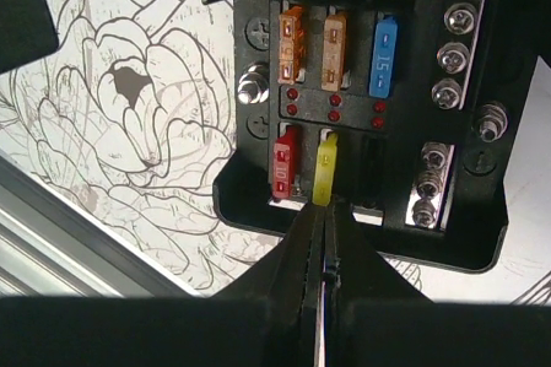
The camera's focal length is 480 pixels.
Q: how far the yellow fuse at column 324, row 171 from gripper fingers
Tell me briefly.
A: Around 1.9 cm to the yellow fuse at column 324, row 171.
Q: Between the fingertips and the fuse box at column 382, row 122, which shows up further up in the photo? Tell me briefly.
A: The fuse box at column 382, row 122 is further up in the photo.
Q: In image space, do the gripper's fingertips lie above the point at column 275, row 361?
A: Yes.
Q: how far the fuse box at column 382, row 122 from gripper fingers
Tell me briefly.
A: Around 3.7 cm to the fuse box at column 382, row 122.
